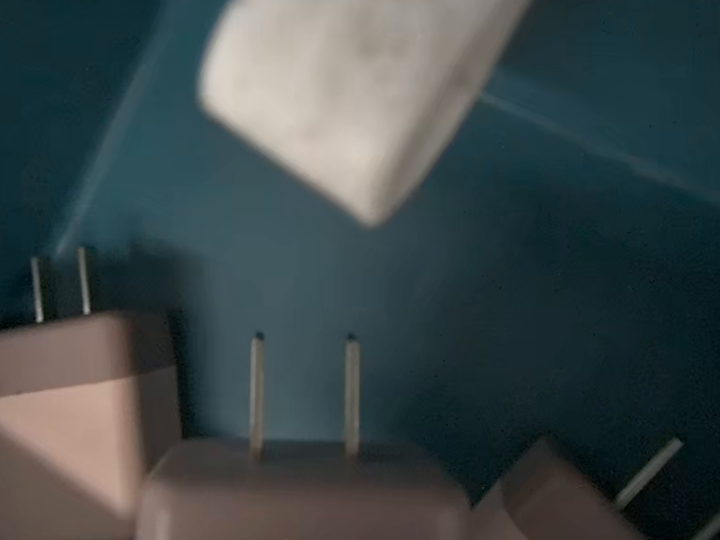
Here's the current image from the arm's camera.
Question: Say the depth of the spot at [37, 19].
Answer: approximately 4.9 inches

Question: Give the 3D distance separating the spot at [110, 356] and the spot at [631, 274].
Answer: approximately 4.3 inches

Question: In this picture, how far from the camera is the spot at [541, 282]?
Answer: approximately 5.5 inches

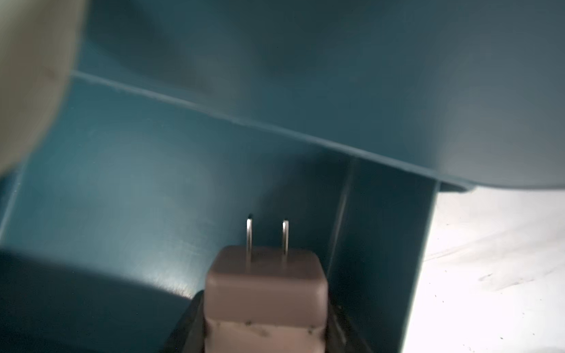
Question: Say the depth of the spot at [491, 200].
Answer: approximately 9.9 inches

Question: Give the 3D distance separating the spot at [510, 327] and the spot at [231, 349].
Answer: approximately 12.0 inches

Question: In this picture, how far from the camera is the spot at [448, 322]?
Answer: approximately 9.2 inches

